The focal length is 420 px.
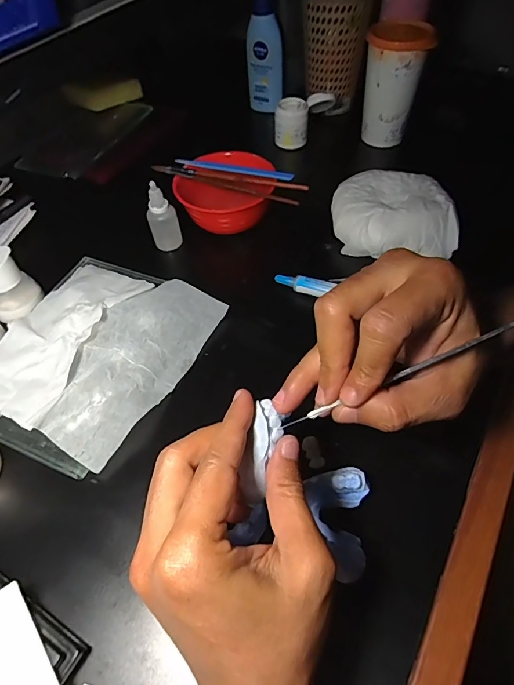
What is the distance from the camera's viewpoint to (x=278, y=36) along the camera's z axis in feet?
1.82

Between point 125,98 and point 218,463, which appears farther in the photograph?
point 125,98

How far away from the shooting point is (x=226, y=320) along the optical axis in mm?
390

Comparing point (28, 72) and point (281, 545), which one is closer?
point (281, 545)

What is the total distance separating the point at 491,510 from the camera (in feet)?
0.93

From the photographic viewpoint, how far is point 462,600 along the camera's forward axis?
9.95 inches

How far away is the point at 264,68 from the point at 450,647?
665 millimetres

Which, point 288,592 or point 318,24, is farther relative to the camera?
point 318,24

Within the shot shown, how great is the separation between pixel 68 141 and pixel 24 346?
14.60 inches

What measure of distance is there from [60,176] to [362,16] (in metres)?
0.43

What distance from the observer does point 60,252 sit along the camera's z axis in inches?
23.05

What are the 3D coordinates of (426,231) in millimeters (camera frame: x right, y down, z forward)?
(166, -109, 412)

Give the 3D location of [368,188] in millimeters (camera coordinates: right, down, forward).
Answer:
(121, -166, 453)

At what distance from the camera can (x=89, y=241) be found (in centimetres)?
58.2

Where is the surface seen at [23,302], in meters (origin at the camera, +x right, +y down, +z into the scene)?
(-0.230, -0.039, 0.412)

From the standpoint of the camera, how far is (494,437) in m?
0.30

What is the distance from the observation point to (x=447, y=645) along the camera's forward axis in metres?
0.24

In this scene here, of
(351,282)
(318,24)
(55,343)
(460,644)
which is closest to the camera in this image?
(351,282)

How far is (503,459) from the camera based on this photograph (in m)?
0.30

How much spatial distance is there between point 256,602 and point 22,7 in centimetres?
44.7

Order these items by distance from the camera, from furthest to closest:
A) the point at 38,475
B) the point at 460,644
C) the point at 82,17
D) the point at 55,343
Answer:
1. the point at 82,17
2. the point at 55,343
3. the point at 38,475
4. the point at 460,644

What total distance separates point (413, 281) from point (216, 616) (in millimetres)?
169

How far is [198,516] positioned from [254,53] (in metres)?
0.62
